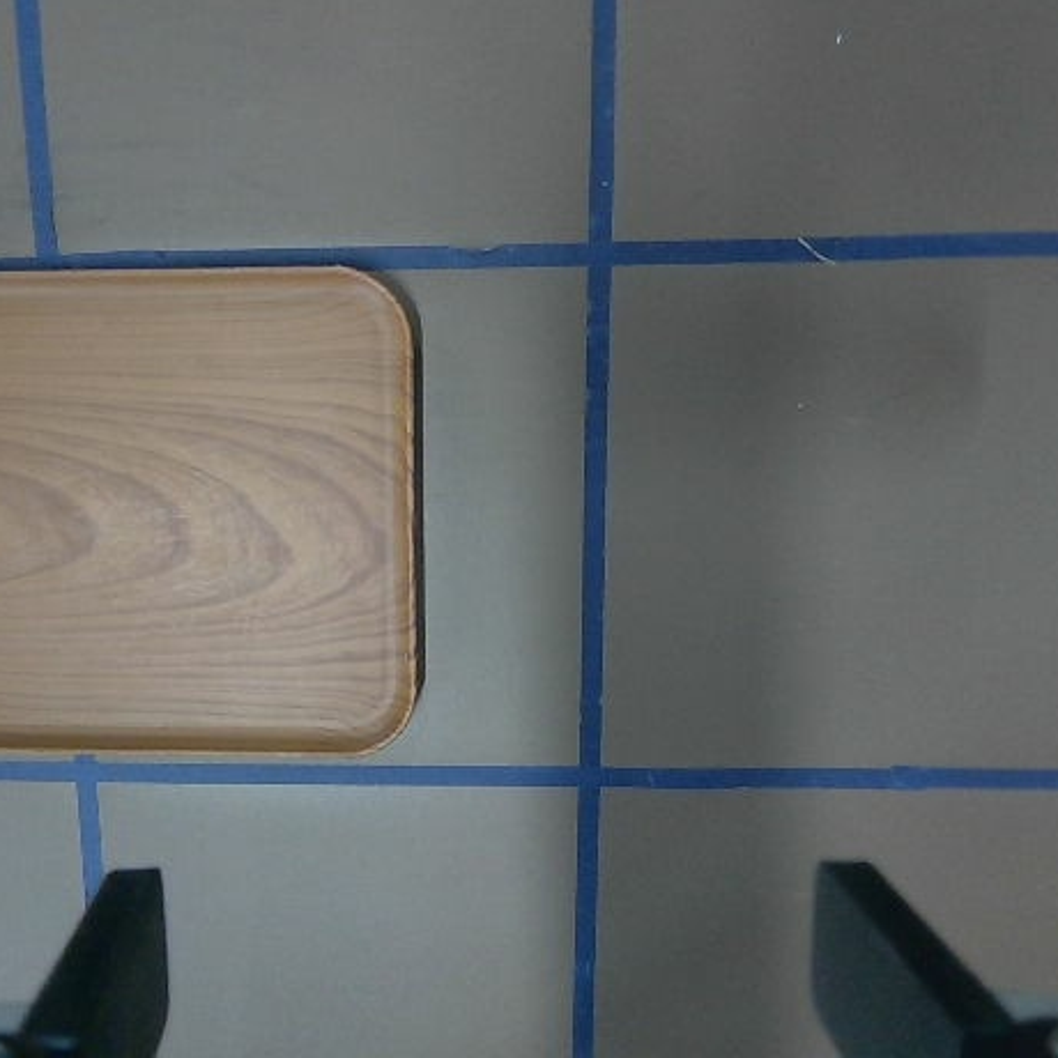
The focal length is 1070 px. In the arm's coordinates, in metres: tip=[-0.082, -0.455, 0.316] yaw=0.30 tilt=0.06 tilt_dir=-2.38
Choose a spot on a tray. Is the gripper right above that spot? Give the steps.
Tray: at (83, 511)
Spot straight below the gripper: (470, 534)
Error right in the picture ≈ -0.178 m
Error up in the picture ≈ 0.013 m
Picture right, in the arm's axes = (cos(yaw), sin(yaw)) = (cos(0.30), sin(0.30)) = (0.955, 0.296)
Picture up, in the arm's axes = (-sin(yaw), cos(yaw)) = (-0.296, 0.955)
Move = error right * picture right + error up * picture up = -0.178 * (0.955, 0.296) + 0.013 * (-0.296, 0.955) = (-0.174, -0.040) m
New position = tip + move = (-0.082, -0.455) + (-0.174, -0.040) = (-0.256, -0.495) m
Distance to move = sqrt((-0.174)^2 + (-0.040)^2) = 0.179 m
Lined up (within 0.02 m)? 0.179 >= 0.02, so no
